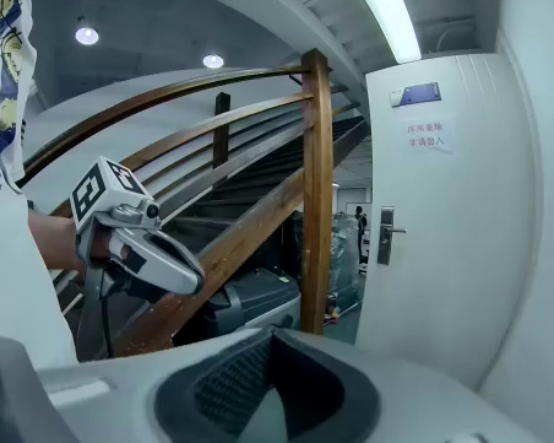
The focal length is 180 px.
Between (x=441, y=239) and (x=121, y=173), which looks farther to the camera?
(x=441, y=239)

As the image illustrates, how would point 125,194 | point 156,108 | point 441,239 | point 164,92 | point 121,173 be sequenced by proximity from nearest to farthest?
point 125,194 < point 121,173 < point 164,92 < point 441,239 < point 156,108

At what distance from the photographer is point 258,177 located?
5.406 feet

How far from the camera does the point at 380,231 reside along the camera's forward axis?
98.1 centimetres

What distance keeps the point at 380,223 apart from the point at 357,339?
2.551ft

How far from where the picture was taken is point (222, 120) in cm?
66.3

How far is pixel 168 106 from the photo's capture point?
5.391ft

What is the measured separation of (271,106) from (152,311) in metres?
1.07

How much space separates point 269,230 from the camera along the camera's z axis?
3.377 feet

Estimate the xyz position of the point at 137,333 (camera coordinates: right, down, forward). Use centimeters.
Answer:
(-56.1, 43.8, 55.7)

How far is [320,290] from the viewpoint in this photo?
47.78 inches

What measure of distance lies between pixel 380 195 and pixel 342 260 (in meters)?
0.86

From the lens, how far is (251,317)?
79.1 centimetres

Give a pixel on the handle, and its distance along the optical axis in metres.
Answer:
(385,234), 0.960 metres

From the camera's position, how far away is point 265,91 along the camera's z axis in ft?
8.30

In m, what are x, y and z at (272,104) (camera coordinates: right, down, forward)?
(-0.019, -0.584, 0.856)

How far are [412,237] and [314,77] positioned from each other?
1.21m

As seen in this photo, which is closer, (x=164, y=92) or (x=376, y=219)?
(x=164, y=92)
